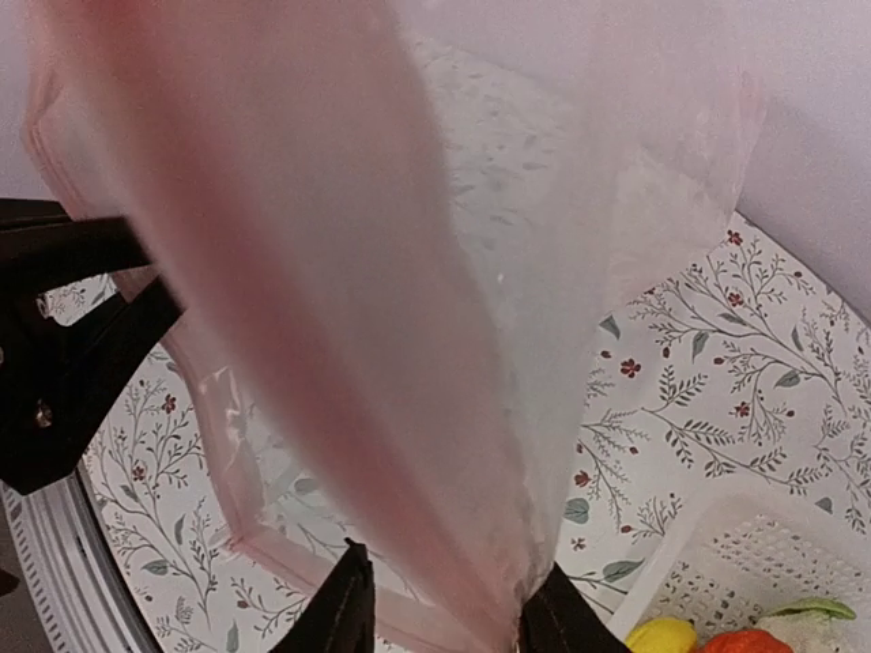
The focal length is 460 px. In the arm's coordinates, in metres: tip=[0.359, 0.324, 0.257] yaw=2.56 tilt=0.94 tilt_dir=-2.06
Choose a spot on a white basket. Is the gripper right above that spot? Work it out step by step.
White basket: at (751, 550)
Where the gripper would land: (485, 554)
Offset right in the picture ≈ 0.209 m
Offset up in the picture ≈ -0.027 m
Picture right, in the arm's axes = (cos(yaw), sin(yaw)) = (cos(2.56), sin(2.56)) = (-0.836, 0.549)
Picture up, in the arm's axes = (-sin(yaw), cos(yaw)) = (-0.549, -0.836)
Move = offset right · picture right + offset up · picture up = 0.209 · (-0.836, 0.549) + (-0.027) · (-0.549, -0.836) = (-0.160, 0.137) m
Goal = tip + move = (0.359, 0.324) + (-0.160, 0.137) = (0.199, 0.461) m
Length of the move = √((-0.160)² + 0.137²) = 0.211 m
Lined up (within 0.02 m)? 0.211 ≥ 0.02, so no
